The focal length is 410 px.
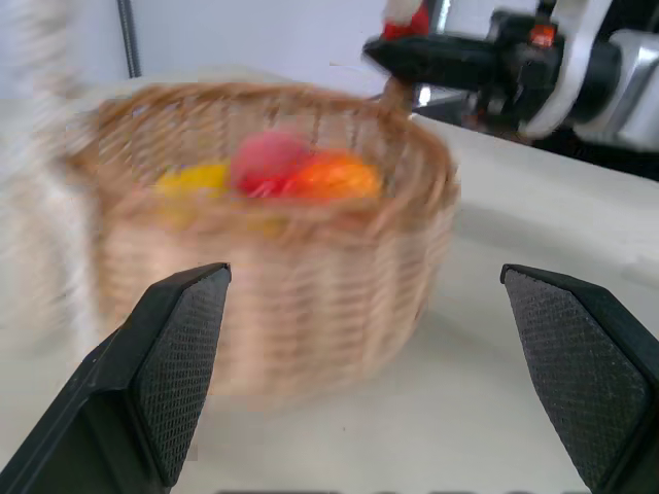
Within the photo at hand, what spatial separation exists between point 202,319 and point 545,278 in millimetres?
73

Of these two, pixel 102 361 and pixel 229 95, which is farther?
pixel 229 95

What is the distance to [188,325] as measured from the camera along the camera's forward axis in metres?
0.077

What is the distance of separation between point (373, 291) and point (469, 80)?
156 mm

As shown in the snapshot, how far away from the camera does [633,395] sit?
0.060 meters

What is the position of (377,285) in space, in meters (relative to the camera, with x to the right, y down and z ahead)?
(0.018, 0.014, 0.157)

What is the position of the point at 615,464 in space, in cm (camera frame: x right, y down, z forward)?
(4.5, 3.4, 6.3)

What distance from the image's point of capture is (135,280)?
0.147m

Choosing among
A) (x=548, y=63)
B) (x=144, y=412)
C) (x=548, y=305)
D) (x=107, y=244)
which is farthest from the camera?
(x=548, y=63)

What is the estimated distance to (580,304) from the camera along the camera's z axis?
74 mm

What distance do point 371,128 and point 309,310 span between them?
162 millimetres

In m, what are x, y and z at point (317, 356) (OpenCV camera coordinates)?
(-0.005, 0.045, 0.168)

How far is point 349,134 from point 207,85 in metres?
0.102

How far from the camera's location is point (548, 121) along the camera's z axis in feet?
0.770

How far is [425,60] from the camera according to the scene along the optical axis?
0.771 ft

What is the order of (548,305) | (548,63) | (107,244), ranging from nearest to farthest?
1. (548,305)
2. (107,244)
3. (548,63)

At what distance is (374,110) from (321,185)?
0.282ft

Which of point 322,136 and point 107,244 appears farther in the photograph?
point 322,136

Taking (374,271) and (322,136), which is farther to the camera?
(322,136)

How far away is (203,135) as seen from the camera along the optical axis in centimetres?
28.6

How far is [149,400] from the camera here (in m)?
0.062

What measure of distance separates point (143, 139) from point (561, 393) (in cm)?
26.9

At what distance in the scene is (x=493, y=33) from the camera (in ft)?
0.776
